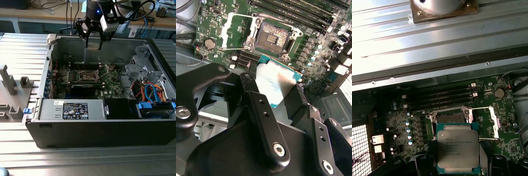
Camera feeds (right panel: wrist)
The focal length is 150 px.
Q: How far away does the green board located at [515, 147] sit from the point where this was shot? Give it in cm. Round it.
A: Around 29 centimetres
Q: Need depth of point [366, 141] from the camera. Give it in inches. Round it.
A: Around 11 inches
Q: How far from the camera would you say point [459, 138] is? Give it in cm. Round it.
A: Around 15 centimetres
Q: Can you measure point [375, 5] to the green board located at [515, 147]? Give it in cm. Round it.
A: Around 39 centimetres
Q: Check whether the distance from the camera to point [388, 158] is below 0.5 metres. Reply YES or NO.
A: YES
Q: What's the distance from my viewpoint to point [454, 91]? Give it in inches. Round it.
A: Around 12 inches
